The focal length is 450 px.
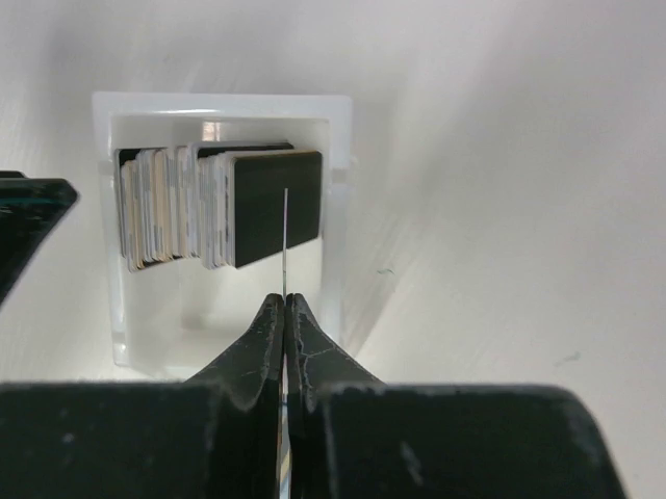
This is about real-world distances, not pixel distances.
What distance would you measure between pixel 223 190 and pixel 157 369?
0.419 ft

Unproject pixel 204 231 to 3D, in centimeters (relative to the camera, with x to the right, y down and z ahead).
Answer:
(-6.2, -0.9, 21.0)

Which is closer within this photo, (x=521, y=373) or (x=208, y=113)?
(x=208, y=113)

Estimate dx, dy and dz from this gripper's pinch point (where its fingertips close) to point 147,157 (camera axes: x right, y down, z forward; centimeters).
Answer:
(-7.1, -6.1, 5.5)

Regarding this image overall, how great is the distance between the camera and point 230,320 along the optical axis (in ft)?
1.010

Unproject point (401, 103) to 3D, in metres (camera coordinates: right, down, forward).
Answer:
(0.040, -0.087, 0.271)

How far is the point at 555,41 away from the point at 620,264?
5.57 inches

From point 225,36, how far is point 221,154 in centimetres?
10.1

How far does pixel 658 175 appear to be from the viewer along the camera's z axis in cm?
28.2

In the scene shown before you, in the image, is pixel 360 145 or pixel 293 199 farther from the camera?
pixel 360 145

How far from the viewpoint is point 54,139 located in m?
0.275

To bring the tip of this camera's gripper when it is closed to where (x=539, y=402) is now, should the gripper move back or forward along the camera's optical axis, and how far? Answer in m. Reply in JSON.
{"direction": "back", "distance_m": 0.114}

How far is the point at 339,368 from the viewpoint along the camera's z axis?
8.6 centimetres

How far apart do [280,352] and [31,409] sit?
6.5 centimetres

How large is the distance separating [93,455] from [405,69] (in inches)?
10.69

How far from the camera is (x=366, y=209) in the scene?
11.33 inches

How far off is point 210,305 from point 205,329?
0.019m

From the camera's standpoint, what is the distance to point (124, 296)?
8.88 inches

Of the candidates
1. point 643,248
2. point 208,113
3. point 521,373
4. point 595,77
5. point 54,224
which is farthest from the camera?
point 521,373

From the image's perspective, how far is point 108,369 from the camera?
0.320m

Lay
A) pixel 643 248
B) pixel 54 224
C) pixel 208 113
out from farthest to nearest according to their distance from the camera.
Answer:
1. pixel 643 248
2. pixel 208 113
3. pixel 54 224

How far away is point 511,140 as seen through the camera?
0.277 m

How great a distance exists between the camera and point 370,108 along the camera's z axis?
0.893ft

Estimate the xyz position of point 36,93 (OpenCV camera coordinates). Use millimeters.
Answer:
(-188, -100, 268)

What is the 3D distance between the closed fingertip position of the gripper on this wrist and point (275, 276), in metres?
0.152

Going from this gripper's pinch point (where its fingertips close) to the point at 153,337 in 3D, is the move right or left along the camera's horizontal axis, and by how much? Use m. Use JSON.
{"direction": "left", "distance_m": 0.092}

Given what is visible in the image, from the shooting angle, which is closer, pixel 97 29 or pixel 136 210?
pixel 136 210
